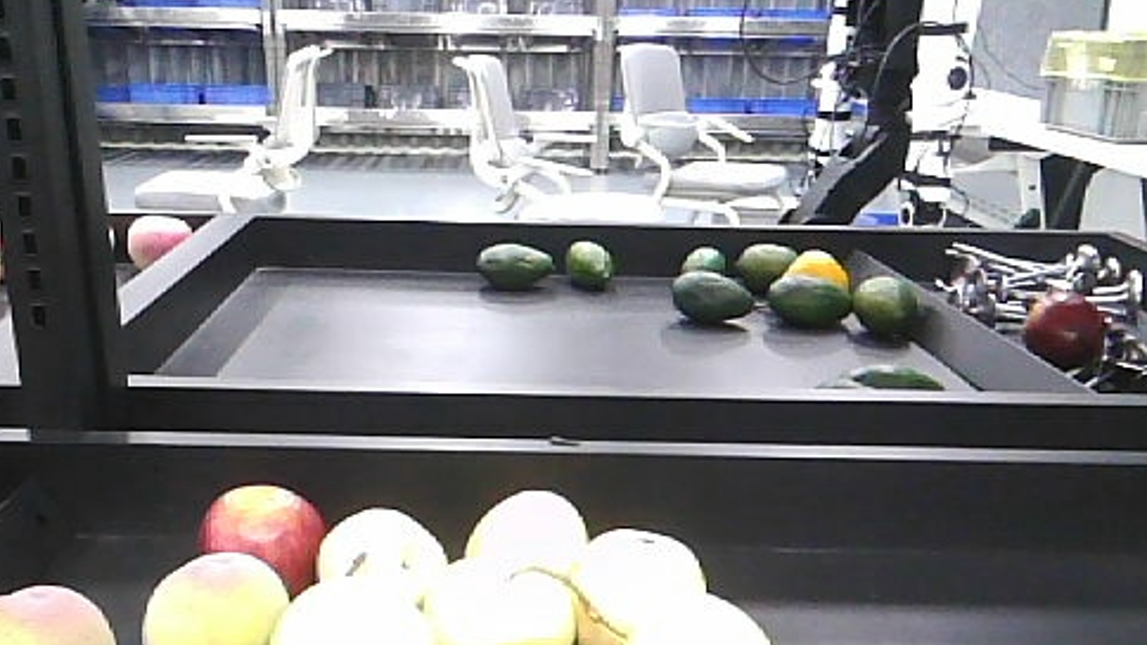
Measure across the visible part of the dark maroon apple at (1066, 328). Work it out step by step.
Actual span ~ 7.7 cm
Endpoints: (1034, 309), (1103, 349)
Span in the image = sqrt((1103 - 1034)**2 + (349 - 309)**2) = 80 px
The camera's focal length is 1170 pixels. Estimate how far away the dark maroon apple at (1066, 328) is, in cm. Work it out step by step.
Distance from the camera = focal length * actual span / span in the image = 1170 * 7.7 / 80 = 112.6 cm
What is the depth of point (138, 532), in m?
0.83
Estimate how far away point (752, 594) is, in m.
0.77
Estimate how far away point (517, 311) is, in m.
1.39
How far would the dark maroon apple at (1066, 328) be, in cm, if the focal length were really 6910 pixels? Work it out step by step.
Distance from the camera = focal length * actual span / span in the image = 6910 * 7.7 / 80 = 665.1 cm
